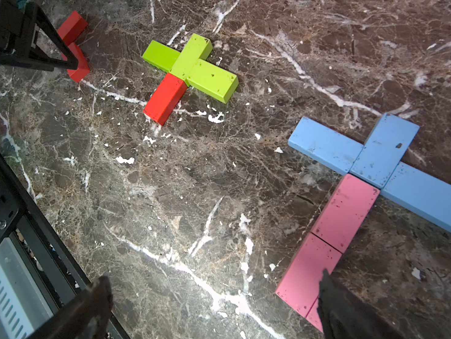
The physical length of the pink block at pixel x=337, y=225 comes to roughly 60 mm.
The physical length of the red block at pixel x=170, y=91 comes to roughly 61 mm.
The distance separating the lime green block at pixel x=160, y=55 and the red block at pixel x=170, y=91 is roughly 60 mm.
